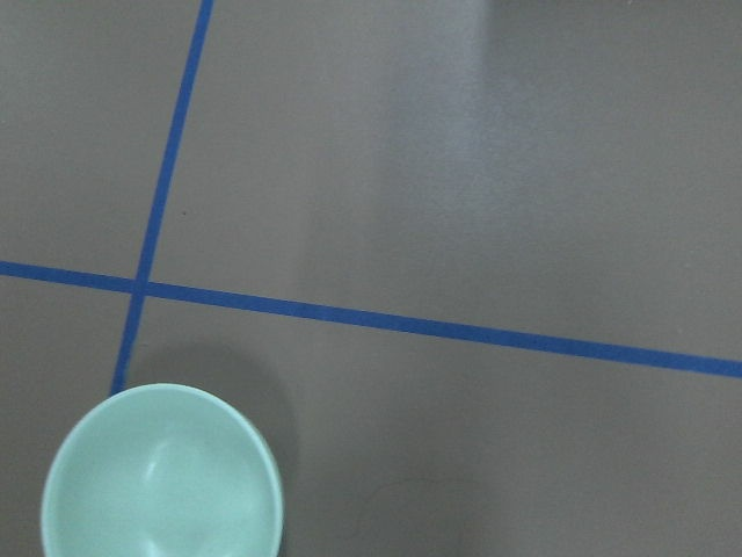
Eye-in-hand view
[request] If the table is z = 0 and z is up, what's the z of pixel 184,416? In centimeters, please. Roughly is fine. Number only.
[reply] 2
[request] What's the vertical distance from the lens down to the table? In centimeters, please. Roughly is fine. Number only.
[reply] 35
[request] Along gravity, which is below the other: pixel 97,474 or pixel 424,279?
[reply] pixel 424,279
